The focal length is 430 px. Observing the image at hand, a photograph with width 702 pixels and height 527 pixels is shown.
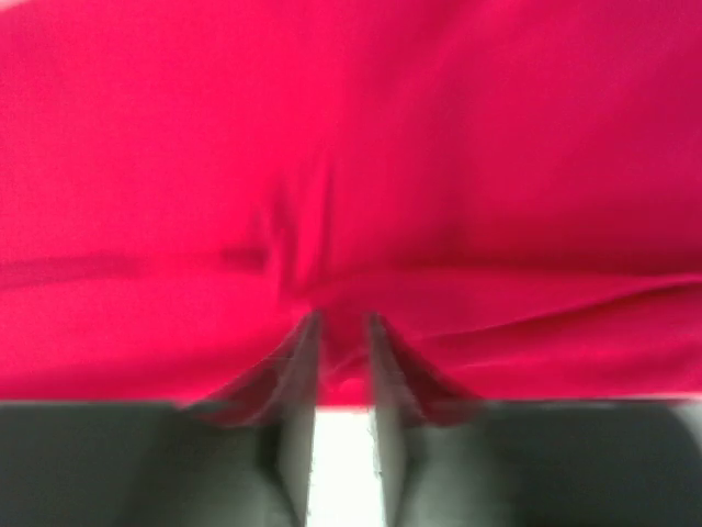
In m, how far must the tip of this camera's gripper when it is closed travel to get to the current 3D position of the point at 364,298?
0.031

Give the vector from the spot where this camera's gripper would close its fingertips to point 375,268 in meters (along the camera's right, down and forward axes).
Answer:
(0.013, -0.019, 0.025)

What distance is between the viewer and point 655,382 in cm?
17.0

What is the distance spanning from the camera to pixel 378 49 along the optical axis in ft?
0.500

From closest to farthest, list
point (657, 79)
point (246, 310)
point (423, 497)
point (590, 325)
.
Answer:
point (423, 497) < point (657, 79) < point (590, 325) < point (246, 310)

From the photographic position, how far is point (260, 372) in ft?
0.308

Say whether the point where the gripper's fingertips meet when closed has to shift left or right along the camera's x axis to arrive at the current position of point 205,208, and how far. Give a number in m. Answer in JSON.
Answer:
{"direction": "left", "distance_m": 0.060}

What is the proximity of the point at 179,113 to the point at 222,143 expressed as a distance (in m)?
0.026

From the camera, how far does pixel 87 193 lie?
0.200 meters

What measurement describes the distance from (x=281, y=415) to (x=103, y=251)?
178 mm

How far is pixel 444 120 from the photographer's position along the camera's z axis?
0.155m

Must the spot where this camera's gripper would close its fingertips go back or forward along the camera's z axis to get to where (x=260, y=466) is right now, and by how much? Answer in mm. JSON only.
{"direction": "back", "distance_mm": 98}

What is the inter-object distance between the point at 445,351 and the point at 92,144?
182 mm

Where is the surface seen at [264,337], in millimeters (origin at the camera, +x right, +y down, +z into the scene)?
(-38, 33, 193)

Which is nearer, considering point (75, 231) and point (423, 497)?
point (423, 497)

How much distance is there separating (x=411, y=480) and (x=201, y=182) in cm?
15.8

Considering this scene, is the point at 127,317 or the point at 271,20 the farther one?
the point at 127,317

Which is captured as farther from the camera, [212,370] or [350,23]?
[212,370]

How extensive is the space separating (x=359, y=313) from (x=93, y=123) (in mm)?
145

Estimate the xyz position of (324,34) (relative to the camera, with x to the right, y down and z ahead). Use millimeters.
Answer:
(-9, -83, 154)

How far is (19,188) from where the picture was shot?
205mm

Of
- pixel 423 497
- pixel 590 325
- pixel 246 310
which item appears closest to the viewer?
pixel 423 497

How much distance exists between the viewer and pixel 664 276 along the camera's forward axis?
0.156 m

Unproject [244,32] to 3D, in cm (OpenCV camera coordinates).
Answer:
(-4.1, -9.1, 16.6)

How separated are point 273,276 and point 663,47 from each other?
6.35 inches

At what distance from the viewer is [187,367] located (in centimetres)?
20.6

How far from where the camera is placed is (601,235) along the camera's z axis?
0.158 meters
